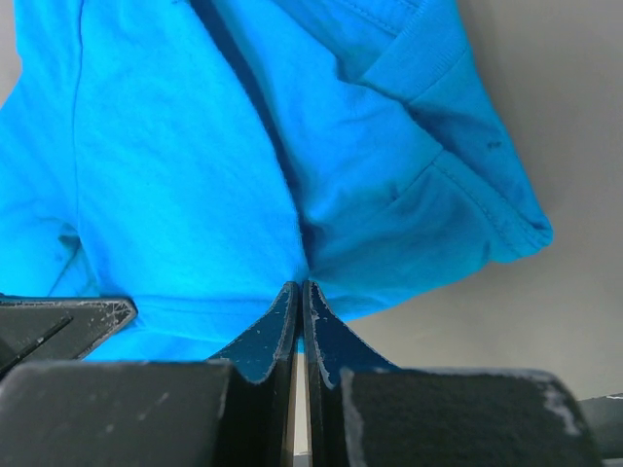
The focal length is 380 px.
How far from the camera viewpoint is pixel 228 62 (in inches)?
6.05

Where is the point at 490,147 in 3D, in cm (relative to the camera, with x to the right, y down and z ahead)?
(5.5, -2.8, 11.8)

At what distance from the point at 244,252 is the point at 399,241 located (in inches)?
3.00

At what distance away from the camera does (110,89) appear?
202 mm

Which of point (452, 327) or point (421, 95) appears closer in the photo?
point (421, 95)

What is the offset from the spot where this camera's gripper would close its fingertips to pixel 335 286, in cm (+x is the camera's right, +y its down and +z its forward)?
(1.4, 0.1, 1.1)

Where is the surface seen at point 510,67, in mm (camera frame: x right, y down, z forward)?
(60, -51, 113)

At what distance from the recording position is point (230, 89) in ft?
0.520

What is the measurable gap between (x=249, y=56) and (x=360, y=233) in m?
0.084

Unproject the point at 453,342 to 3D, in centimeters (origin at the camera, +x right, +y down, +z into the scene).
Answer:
(5.7, 4.3, 15.3)

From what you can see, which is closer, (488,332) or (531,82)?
(531,82)

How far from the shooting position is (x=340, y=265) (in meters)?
0.154

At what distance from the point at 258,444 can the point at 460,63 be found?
11.0cm

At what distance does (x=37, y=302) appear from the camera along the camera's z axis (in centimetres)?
22.5

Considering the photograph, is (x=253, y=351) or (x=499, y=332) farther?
(x=499, y=332)

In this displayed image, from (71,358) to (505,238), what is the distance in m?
0.246

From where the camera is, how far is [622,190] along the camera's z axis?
108 millimetres

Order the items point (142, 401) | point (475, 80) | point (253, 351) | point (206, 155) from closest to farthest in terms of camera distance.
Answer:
point (142, 401), point (253, 351), point (475, 80), point (206, 155)

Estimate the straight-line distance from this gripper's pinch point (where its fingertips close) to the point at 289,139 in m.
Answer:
0.060

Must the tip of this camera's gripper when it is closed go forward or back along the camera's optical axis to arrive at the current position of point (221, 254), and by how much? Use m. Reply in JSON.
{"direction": "forward", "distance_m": 0.039}

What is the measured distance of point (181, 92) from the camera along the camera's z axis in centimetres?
17.6

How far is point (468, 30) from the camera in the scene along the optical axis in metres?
0.115

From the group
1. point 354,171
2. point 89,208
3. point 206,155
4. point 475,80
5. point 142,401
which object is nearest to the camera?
point 142,401

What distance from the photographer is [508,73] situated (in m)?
0.114

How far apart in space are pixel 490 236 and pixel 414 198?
0.085ft

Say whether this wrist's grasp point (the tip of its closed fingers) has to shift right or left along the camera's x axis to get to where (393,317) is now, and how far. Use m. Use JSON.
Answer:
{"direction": "right", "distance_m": 0.039}

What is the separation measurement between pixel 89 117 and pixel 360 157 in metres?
0.173
